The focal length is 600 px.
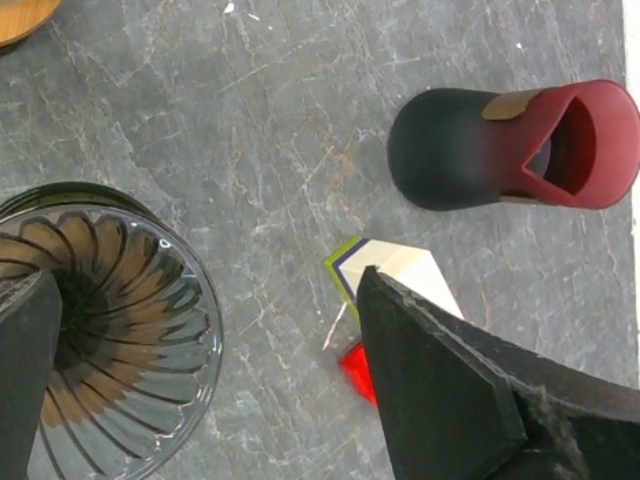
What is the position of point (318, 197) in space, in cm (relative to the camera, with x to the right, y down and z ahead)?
(-0.3, -3.0, 41.9)

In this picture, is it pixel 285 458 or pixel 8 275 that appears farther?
pixel 285 458

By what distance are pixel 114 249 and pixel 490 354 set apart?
16.1 cm

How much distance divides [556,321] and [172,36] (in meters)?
0.404

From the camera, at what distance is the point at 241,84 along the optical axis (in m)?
0.379

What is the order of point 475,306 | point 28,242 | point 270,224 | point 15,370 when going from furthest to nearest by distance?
point 475,306 → point 270,224 → point 28,242 → point 15,370

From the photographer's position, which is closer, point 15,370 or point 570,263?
point 15,370

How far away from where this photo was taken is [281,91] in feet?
1.295

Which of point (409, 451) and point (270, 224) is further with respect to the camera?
point (270, 224)

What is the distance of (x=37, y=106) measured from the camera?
1.033 feet

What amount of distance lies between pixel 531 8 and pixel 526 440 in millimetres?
495

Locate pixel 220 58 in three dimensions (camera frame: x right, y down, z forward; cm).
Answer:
(-6.3, -11.6, 37.0)

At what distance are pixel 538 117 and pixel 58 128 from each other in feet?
0.887

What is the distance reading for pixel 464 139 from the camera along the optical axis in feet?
1.289

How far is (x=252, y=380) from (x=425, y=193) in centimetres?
17.8

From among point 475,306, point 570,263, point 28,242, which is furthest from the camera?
point 570,263

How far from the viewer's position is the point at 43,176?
1.053 ft

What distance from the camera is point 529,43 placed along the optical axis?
50.5 cm

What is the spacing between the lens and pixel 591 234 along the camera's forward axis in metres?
0.566

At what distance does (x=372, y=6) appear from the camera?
425 mm

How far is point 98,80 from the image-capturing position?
1.087ft

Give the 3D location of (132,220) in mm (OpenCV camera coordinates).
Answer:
(-69, -7, 210)

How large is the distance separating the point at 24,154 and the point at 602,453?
0.325 m
